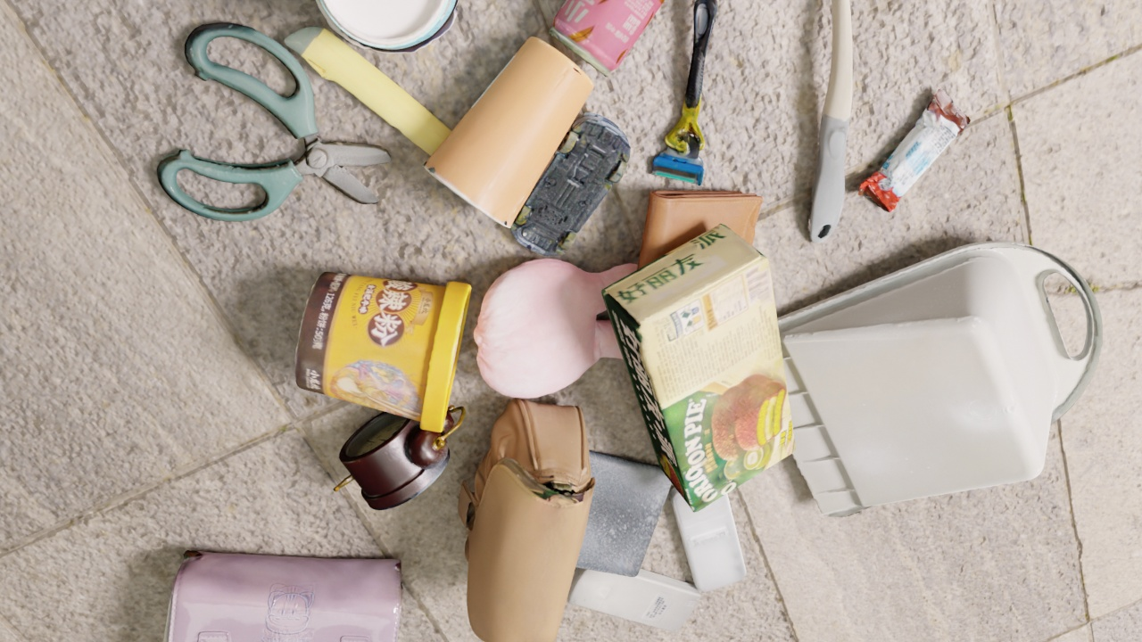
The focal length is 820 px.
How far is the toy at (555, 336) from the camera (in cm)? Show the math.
Edges: (473, 337), (616, 337)
Actual size across the view ≈ 11.9 cm
Size in the image = 616 − 473 = 143 px
Distance = focal length × actual size ÷ size in the image = 820 × 11.9 ÷ 143 = 68.2 cm
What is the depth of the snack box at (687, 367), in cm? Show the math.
Edges: (674, 249), (753, 477)
Actual size across the view ≈ 19.9 cm
Size in the image = √((753 − 674)² + (477 − 249)²) = 241 px
Distance = focal length × actual size ÷ size in the image = 820 × 19.9 ÷ 241 = 67.7 cm
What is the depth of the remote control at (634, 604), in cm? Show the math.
Edges: (575, 577), (695, 610)
Actual size across the view ≈ 12.8 cm
Size in the image = √((695 − 575)² + (610 − 577)²) = 124 px
Distance = focal length × actual size ÷ size in the image = 820 × 12.8 ÷ 124 = 84.6 cm
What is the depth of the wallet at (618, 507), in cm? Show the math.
Edges: (632, 460), (613, 573)
Actual size across the view ≈ 11.0 cm
Size in the image = √((632 − 613)² + (573 − 460)²) = 115 px
Distance = focal length × actual size ÷ size in the image = 820 × 11.0 ÷ 115 = 78.4 cm
